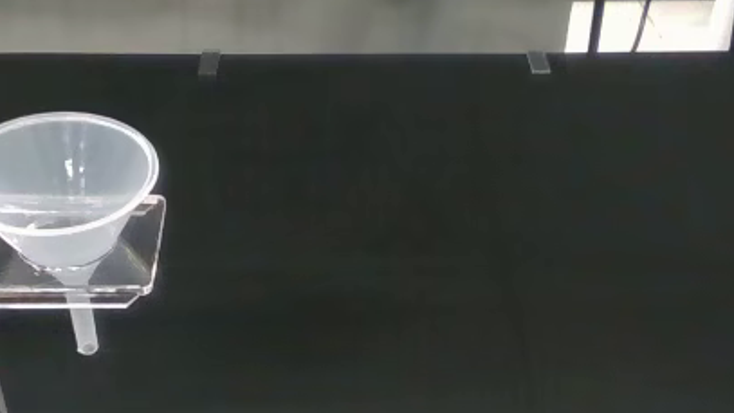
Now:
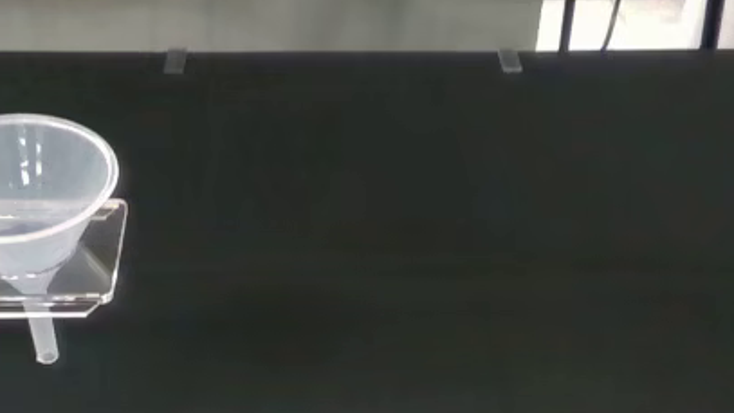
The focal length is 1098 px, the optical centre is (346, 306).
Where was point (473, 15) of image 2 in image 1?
[502, 18]
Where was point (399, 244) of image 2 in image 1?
[428, 243]
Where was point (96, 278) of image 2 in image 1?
[136, 271]
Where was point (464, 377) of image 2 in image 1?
[491, 374]
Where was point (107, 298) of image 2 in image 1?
[147, 290]
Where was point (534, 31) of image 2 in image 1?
[563, 34]
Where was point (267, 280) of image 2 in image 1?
[298, 277]
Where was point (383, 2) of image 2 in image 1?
[412, 5]
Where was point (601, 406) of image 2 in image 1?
[627, 403]
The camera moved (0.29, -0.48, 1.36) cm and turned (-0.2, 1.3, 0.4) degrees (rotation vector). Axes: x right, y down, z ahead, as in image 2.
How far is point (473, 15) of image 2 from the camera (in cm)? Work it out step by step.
In image 1: (502, 18)
Lens distortion: small
With the camera's turn undone = (502, 18) rotated by (0.2, -1.3, -0.4) degrees = (475, 14)
Disparity in x = 475 - 473 = 2 px, too small to triangulate
Estimated depth ≈ 126.2 cm
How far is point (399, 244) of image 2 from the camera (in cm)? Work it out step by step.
In image 1: (428, 243)
Lens distortion: small
With the camera's turn undone = (428, 243) rotated by (0.2, -1.3, -0.4) degrees = (403, 239)
Disparity in y = 239 - 244 = -5 px, too small to triangulate
Estimated depth ≈ 81.8 cm
